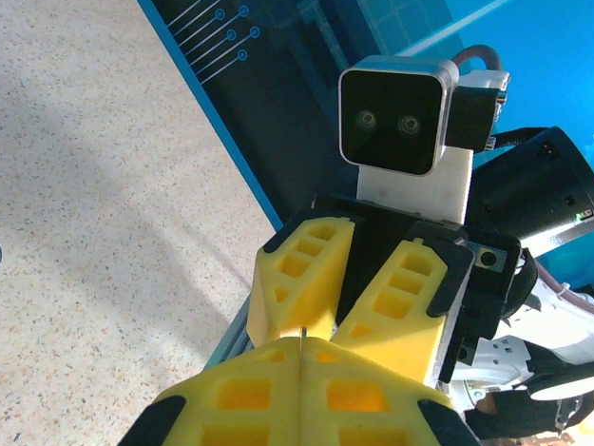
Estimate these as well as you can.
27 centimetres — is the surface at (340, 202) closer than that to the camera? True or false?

True

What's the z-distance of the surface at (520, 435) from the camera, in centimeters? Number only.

46.0

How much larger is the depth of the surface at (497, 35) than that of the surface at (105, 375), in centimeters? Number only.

22.0

